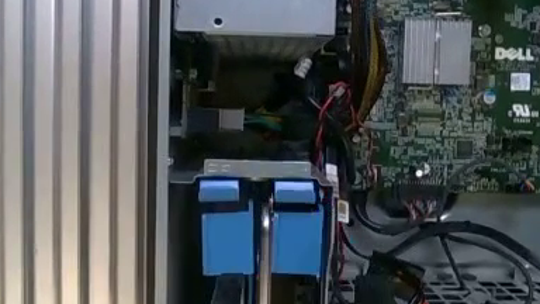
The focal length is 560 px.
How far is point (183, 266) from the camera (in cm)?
24.0
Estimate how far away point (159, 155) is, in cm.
21.3
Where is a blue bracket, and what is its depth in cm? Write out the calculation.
Pixel: (227, 214)
Edges: (201, 228), (252, 225)
Size in the image = √((252 - 201)² + (228 - 225)²) = 51 px
Actual size ≈ 2.1 cm
Distance = focal length · actual size / size in the image = 560 · 2.1 / 51 = 23.1 cm
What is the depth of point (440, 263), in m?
0.383
